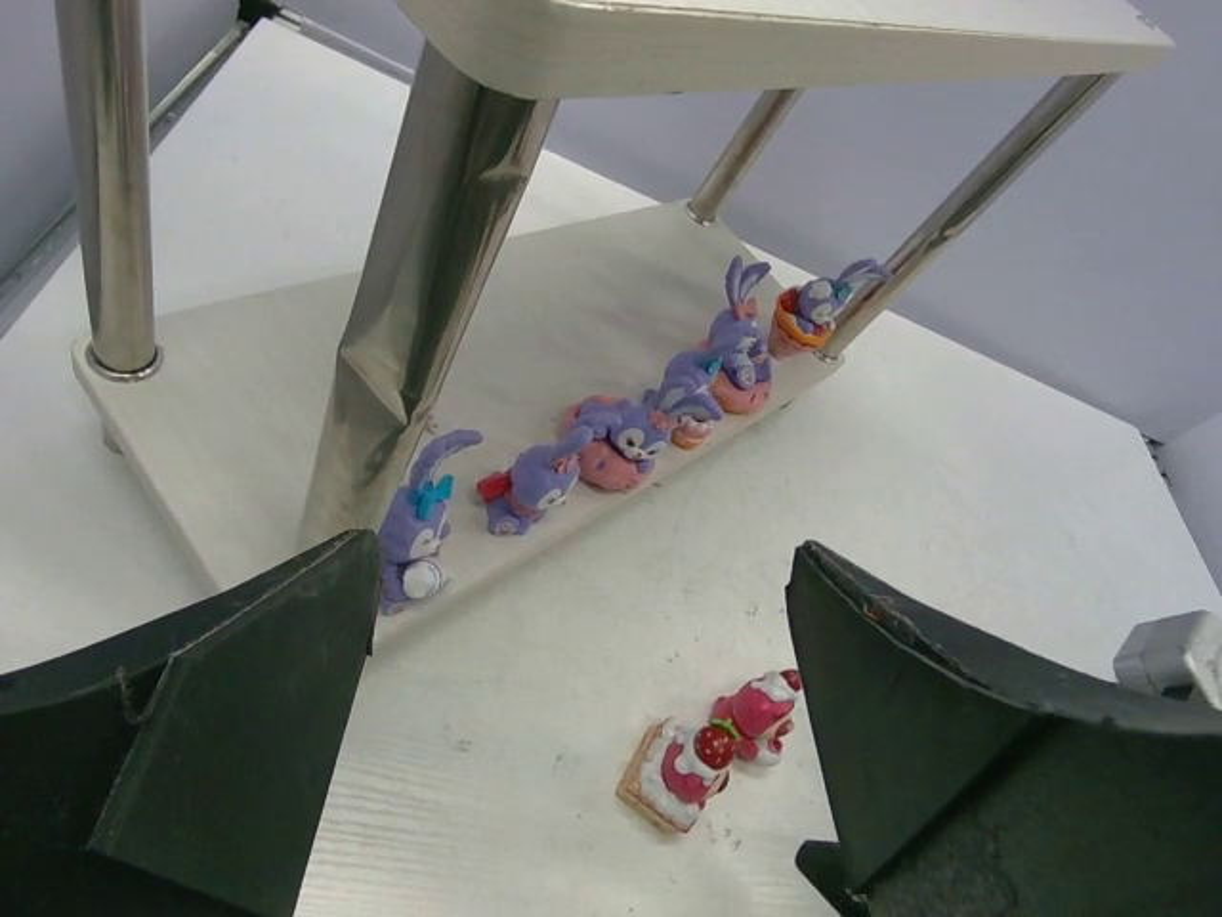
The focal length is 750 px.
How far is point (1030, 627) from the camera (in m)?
0.643
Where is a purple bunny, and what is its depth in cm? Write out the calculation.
Position in the image: (413, 530)
Edges: (399, 604), (443, 436)
Size in the image = sqrt((443 - 399)**2 + (604 - 436)**2) = 174 px
Physical size ~ 7.6 cm
Depth = focal length * physical size / size in the image = 750 * 7.6 / 174 = 32.8 cm
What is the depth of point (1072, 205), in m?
0.752
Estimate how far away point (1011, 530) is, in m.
0.713
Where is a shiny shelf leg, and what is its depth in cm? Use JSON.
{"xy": [468, 148], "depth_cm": 12.9}
